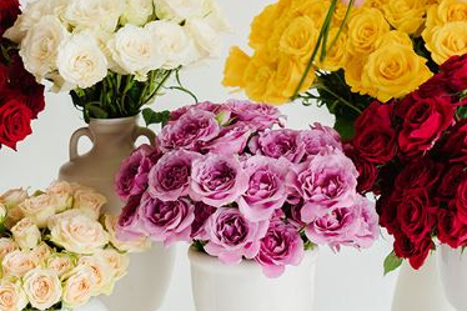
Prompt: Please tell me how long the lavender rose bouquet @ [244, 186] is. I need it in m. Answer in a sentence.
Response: I make the lavender rose bouquet @ [244, 186] about 0.23 m.

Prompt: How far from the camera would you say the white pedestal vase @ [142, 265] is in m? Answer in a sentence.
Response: The depth is 1.59 m.

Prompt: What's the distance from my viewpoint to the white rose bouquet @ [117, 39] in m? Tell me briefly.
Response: 1.52 m from the camera.

